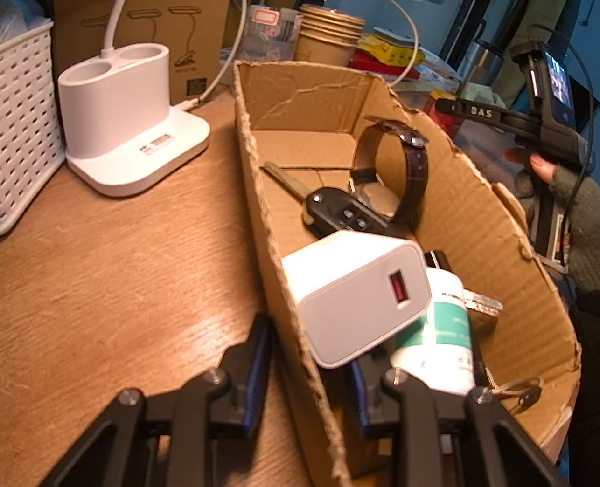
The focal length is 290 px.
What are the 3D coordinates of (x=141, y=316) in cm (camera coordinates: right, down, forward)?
(-7.6, 3.4, 11.9)

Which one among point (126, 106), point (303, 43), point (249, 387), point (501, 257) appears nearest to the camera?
point (249, 387)

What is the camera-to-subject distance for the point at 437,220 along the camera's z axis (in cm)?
17.1

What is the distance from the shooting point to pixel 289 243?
0.164 m

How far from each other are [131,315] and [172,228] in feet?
0.187

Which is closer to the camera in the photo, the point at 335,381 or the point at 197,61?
the point at 335,381

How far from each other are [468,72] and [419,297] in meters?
0.682

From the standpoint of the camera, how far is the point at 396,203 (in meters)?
0.197

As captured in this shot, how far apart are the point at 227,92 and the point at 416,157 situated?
224mm

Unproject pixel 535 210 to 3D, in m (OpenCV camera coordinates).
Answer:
(0.218, -0.033, 0.198)

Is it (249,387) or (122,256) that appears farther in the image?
(122,256)

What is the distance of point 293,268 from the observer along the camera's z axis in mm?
107

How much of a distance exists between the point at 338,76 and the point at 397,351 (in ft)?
0.697

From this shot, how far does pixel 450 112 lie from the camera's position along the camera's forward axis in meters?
0.247

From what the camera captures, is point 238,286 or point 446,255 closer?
point 238,286

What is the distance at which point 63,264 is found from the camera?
4.72 inches

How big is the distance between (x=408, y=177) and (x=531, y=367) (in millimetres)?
128

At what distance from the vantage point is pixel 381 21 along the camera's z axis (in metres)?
1.845

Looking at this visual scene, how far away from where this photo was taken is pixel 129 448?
0.045m

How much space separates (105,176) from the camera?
15.0 centimetres

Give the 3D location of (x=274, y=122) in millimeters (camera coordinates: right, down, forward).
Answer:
(-22, -103, 229)

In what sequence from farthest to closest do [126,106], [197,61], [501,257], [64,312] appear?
[197,61] > [126,106] > [501,257] > [64,312]

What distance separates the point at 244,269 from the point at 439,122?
28.1cm
